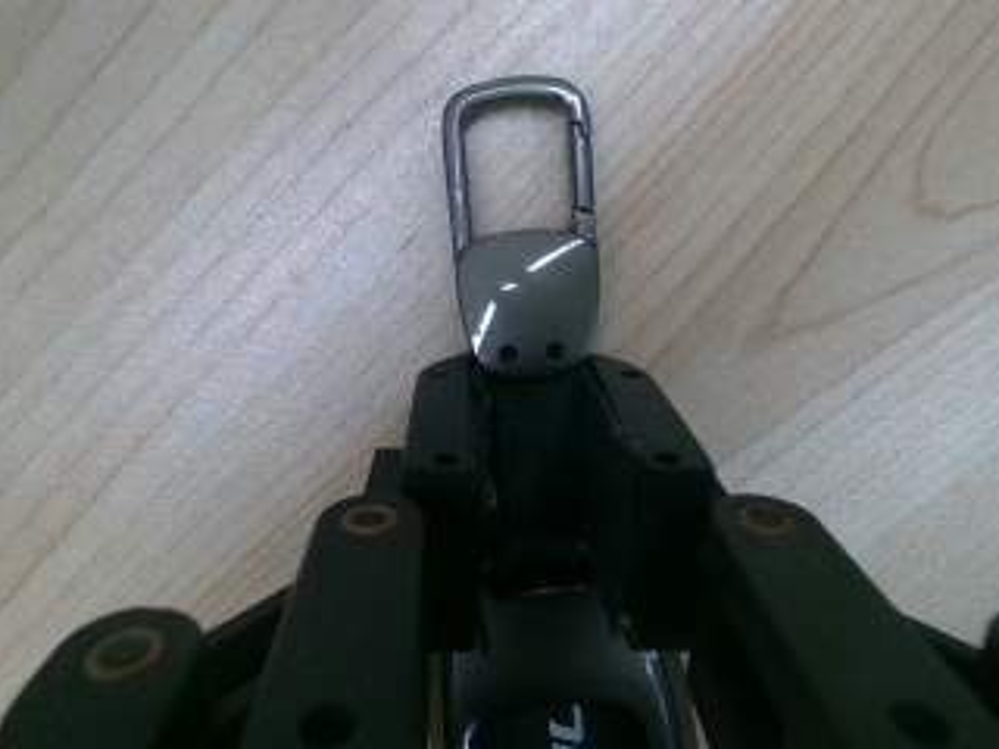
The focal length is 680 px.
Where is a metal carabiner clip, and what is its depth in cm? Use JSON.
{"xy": [526, 273], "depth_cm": 8.4}
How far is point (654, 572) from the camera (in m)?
0.07
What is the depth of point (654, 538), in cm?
7.3
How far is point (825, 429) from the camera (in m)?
0.11
